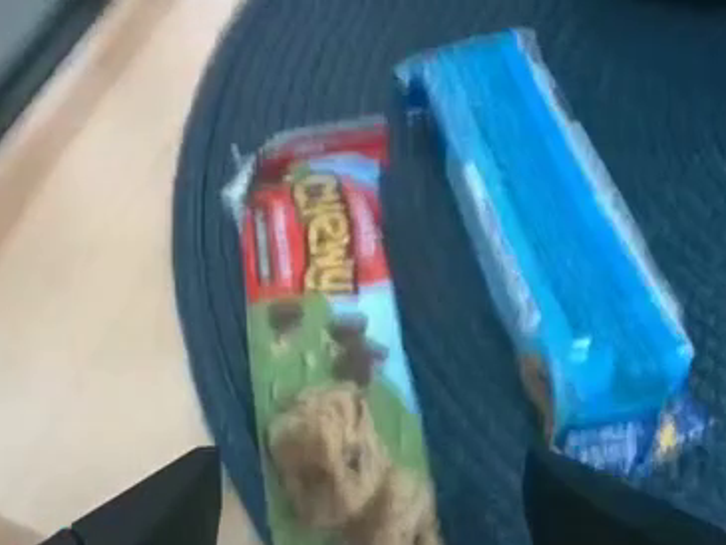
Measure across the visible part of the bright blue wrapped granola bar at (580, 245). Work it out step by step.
Actual size ≈ 3.3 cm
Endpoints: (487, 284), (636, 222)
Size in pixels = √((636 - 487)² + (284 - 222)²) = 161 px
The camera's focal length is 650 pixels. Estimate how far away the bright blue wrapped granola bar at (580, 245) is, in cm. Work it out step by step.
Distance = focal length · actual size / size in pixels = 650 · 3.3 / 161 = 13.3 cm
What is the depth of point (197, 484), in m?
0.090
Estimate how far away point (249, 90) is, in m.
0.191
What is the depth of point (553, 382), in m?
0.127
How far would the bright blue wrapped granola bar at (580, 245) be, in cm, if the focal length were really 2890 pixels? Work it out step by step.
Distance = focal length · actual size / size in pixels = 2890 · 3.3 / 161 = 59.2 cm
